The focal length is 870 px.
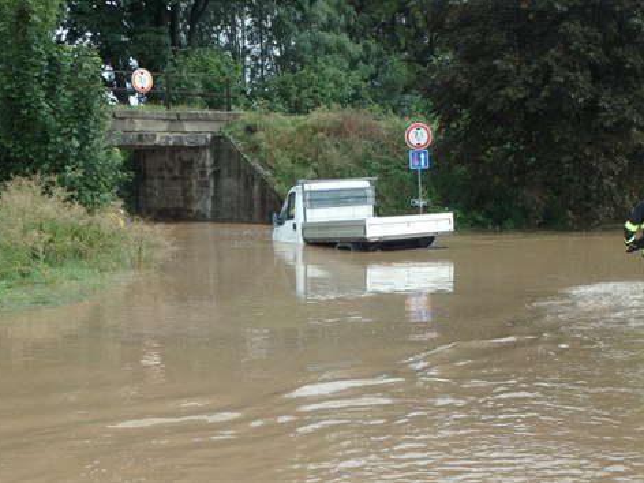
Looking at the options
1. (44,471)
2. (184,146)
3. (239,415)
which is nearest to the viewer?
(44,471)

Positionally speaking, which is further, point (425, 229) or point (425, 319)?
point (425, 229)

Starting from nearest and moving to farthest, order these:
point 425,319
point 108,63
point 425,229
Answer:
point 425,319 < point 425,229 < point 108,63

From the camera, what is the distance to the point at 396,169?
95.3 feet

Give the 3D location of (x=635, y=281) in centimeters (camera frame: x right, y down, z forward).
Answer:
(481, 62, 1323)

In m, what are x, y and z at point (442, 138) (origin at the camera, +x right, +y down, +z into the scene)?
(3.94, -3.36, 28.17)

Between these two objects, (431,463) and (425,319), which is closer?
(431,463)

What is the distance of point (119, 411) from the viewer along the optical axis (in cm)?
633

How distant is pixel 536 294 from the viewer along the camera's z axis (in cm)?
1210

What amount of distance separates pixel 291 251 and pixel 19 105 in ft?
22.4

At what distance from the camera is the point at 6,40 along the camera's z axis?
63.0ft

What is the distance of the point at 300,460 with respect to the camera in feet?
17.5

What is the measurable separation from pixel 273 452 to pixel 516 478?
1.51 meters

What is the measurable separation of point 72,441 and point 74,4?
39.7 meters

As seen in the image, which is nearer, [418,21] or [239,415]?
[239,415]

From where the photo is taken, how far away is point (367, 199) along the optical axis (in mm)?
21425

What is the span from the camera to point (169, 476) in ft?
16.5

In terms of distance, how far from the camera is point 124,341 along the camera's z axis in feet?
29.5

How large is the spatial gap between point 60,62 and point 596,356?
14.9 m

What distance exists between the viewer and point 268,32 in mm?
46134

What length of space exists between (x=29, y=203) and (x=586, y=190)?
54.6ft

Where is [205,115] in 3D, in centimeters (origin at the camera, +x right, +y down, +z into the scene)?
(-416, -450, 3095)

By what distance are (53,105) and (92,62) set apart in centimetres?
127
